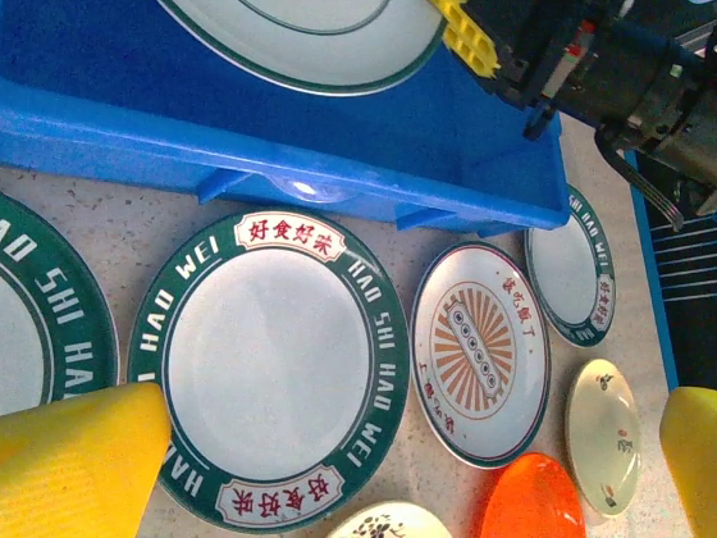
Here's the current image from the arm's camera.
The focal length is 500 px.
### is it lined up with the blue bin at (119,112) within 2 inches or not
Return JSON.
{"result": false}

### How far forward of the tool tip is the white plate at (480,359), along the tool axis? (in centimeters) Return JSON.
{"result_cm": 25.6}

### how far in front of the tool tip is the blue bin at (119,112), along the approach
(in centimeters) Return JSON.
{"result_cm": 10.7}

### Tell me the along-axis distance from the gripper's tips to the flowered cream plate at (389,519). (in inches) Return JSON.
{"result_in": 5.1}

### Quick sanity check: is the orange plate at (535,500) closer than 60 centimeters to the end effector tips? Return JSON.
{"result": true}

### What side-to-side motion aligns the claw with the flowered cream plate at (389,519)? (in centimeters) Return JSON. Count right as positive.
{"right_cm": -1.4}

